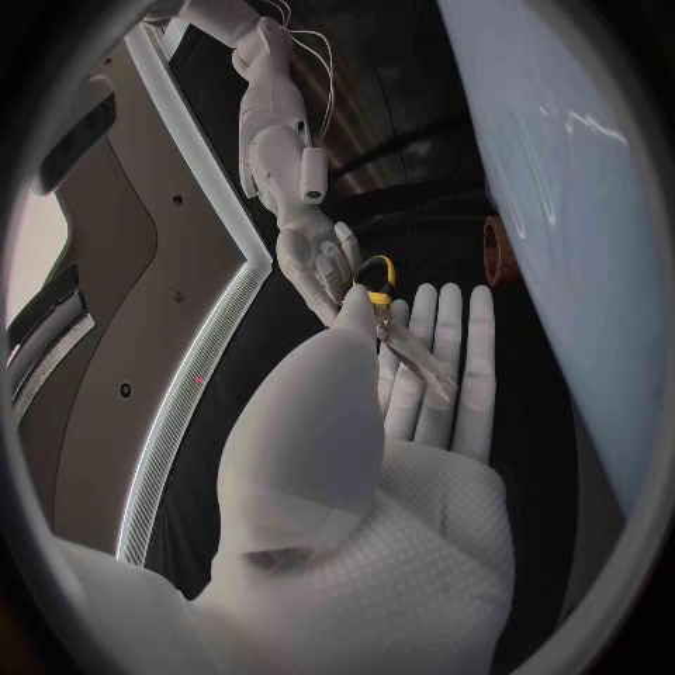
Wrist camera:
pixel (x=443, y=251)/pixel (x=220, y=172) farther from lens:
pixel (x=220, y=172)
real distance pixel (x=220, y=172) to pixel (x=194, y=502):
172.8 cm
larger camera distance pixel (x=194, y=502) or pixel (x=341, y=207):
pixel (x=341, y=207)
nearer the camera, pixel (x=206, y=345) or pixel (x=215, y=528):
pixel (x=215, y=528)
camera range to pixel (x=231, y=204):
118.9 cm
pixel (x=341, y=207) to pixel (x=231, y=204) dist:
84.5 cm
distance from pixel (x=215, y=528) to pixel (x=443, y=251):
149.0 cm
